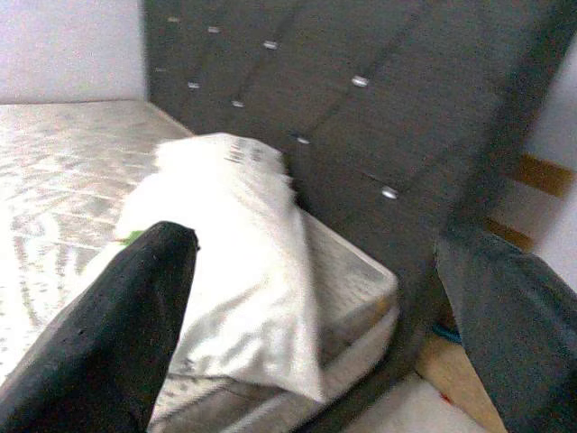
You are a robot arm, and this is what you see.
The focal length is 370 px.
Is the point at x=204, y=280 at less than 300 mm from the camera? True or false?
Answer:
False
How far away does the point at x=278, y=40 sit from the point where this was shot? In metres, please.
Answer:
0.852
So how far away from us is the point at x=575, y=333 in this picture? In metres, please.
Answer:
0.061
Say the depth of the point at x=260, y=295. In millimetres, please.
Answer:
483
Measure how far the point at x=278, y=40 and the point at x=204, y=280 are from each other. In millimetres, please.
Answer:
627
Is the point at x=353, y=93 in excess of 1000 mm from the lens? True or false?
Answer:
False
